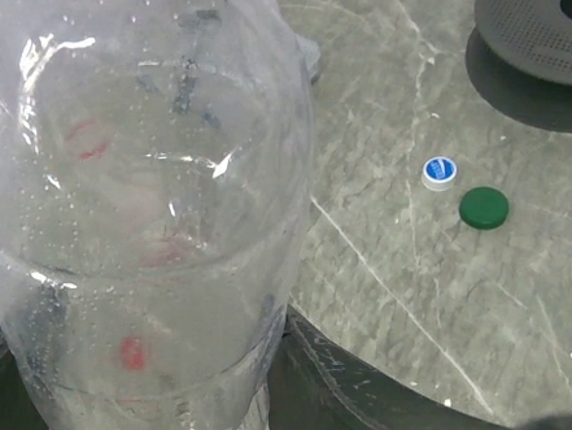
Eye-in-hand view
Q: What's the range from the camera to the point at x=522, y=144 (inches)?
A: 23.0
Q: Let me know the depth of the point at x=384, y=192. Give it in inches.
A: 22.7
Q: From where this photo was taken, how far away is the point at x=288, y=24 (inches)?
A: 28.0
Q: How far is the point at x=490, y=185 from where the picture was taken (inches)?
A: 22.3
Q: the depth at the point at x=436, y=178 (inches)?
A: 22.4
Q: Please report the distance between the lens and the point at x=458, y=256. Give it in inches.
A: 21.0
